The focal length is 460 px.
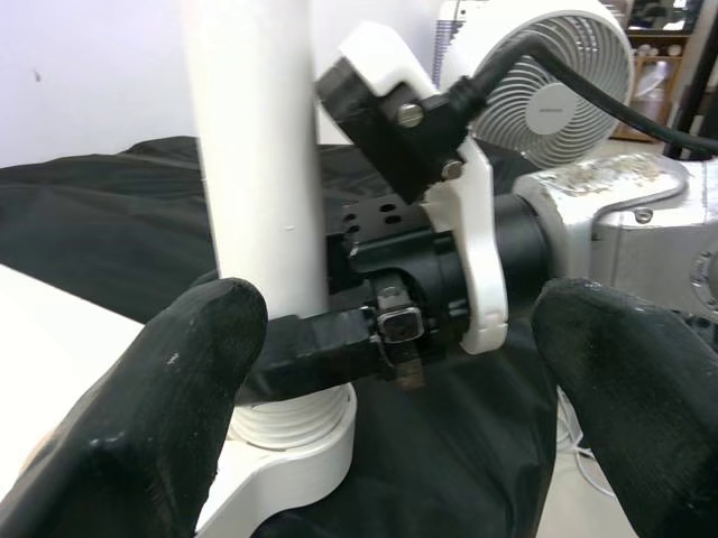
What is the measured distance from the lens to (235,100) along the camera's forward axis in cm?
13.7

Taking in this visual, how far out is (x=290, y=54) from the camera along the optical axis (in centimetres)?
13.6

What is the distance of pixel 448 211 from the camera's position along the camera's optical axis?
15.0 centimetres

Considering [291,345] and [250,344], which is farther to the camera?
[291,345]

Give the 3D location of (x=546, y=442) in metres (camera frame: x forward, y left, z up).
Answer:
(0.221, -0.088, -0.084)

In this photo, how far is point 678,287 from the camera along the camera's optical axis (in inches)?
6.08

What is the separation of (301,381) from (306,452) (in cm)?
6.1

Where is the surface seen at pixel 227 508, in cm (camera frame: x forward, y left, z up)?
(17.3, 5.2, -9.1)

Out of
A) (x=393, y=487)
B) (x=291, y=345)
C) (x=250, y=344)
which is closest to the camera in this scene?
(x=250, y=344)

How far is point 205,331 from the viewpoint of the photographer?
0.075 metres

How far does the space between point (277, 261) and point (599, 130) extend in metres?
0.543

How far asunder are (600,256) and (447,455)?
11.9cm

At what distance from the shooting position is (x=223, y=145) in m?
0.143

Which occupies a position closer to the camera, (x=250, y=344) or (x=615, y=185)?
(x=250, y=344)

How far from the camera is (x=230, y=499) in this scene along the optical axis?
0.173 metres

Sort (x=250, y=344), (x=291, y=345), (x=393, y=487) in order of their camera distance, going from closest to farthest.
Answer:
(x=250, y=344) → (x=291, y=345) → (x=393, y=487)

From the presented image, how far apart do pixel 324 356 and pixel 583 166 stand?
112 mm

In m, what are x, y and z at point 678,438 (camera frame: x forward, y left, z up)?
(0.062, -0.043, -0.023)

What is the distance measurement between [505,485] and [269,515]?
0.101 m

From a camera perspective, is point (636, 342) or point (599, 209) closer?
point (636, 342)

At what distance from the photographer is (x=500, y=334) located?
156 millimetres

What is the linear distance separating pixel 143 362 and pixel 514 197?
0.140 metres

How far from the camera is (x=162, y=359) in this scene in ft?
0.214
